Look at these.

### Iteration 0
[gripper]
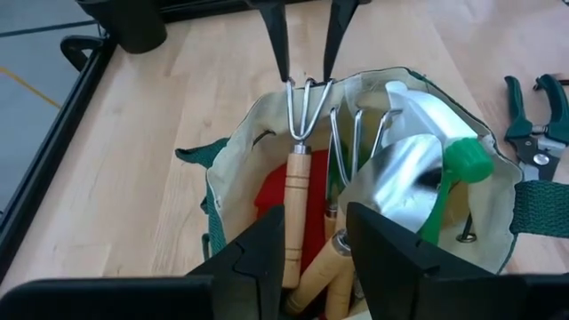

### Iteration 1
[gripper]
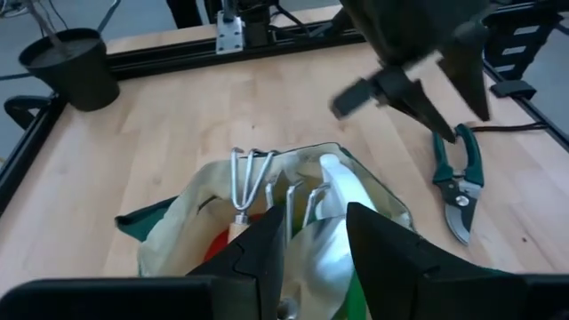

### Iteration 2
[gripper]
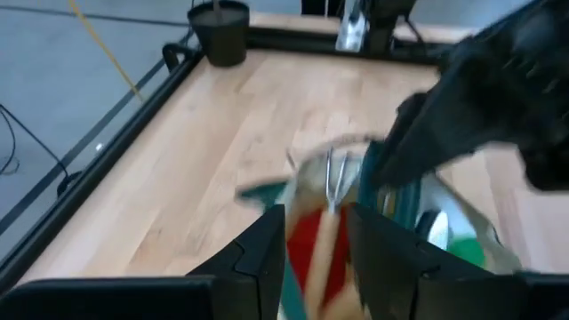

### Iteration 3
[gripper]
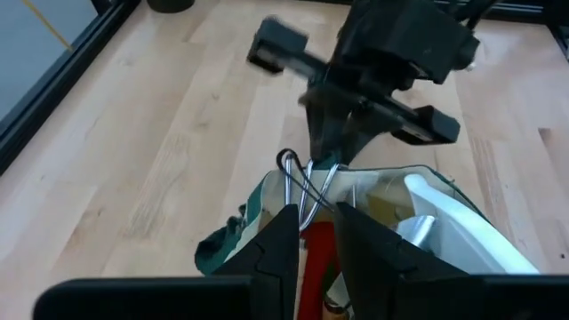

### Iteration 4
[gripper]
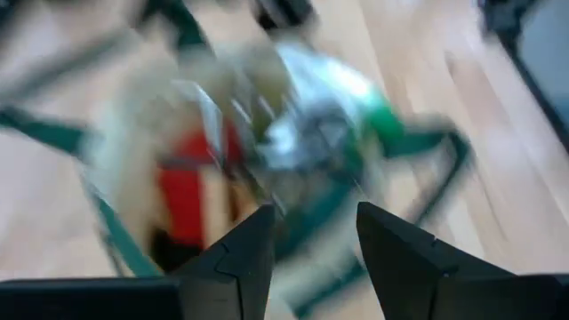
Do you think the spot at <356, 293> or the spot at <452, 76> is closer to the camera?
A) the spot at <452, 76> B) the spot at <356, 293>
B) the spot at <356, 293>
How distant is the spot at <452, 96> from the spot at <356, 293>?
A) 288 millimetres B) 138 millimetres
A) 288 millimetres
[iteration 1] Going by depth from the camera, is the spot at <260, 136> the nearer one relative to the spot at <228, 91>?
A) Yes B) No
A) Yes
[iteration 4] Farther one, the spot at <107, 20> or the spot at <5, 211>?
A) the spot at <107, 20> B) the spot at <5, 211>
A) the spot at <107, 20>
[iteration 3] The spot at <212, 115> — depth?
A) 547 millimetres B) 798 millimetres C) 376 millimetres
C) 376 millimetres
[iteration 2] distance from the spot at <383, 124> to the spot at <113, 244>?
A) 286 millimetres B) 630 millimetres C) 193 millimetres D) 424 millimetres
D) 424 millimetres
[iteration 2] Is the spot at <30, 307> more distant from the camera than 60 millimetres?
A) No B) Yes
A) No
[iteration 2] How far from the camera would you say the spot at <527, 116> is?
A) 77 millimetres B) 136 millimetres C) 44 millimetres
B) 136 millimetres
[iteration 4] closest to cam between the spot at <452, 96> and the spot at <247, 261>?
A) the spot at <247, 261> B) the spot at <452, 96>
A) the spot at <247, 261>
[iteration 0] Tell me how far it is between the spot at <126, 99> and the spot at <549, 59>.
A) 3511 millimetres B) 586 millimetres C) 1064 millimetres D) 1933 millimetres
B) 586 millimetres
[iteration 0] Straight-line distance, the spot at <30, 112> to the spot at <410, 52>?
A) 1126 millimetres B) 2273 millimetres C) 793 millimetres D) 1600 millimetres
B) 2273 millimetres
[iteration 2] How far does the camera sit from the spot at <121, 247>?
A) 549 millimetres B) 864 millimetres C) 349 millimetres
C) 349 millimetres
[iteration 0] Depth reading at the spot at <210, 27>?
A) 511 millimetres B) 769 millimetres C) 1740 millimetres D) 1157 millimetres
A) 511 millimetres
